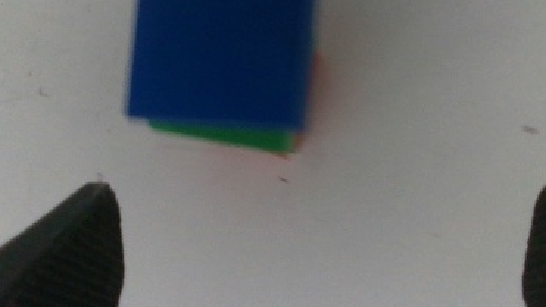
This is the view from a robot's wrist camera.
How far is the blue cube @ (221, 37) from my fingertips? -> The gap is 89 millimeters.
